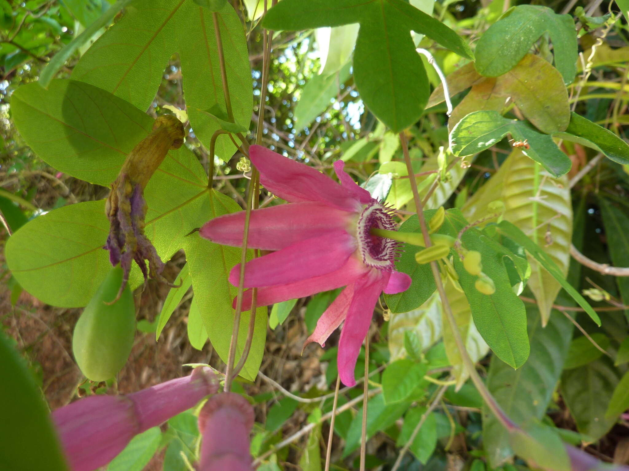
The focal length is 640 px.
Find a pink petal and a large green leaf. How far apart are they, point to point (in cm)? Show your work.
Pink petal: pixel (276, 225), depth: about 21.1 cm
Large green leaf: pixel (87, 221), depth: about 22.2 cm
Offset in the image plane: about 6.6 cm
Depth offset = 22.2 - 21.1 = 1.1 cm
Distance = sqrt(offset in the image plane^2 + depth offset^2) = sqrt(6.6^2 + 1.1^2) = 6.7 cm
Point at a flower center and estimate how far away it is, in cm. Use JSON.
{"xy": [374, 243], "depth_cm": 23.1}
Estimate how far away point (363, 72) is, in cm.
20.6
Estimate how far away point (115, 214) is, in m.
0.20
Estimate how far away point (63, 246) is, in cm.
21.4
